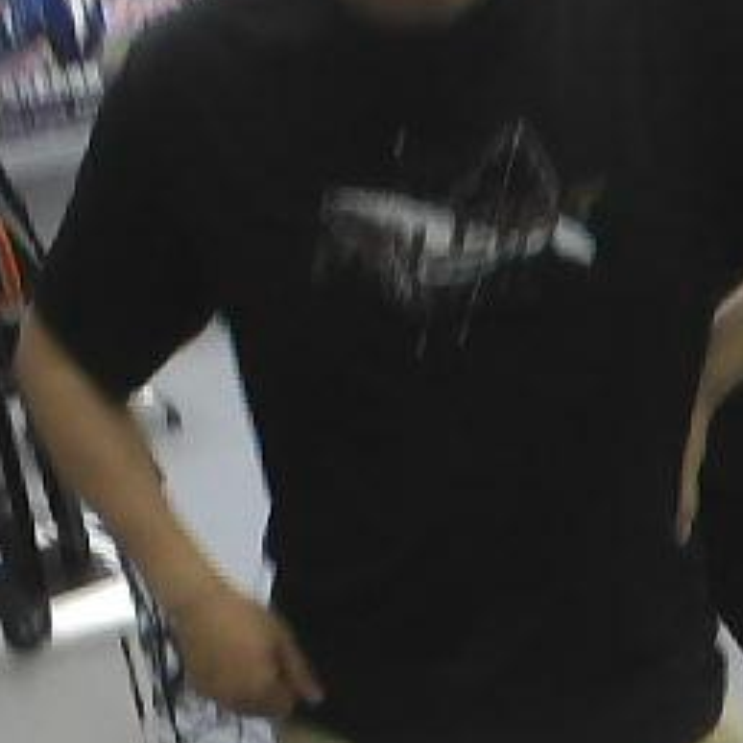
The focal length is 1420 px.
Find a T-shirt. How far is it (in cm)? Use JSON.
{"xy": [456, 240], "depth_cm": 81.5}
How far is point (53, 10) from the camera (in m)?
4.58
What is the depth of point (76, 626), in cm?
188.0
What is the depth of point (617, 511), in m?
0.92
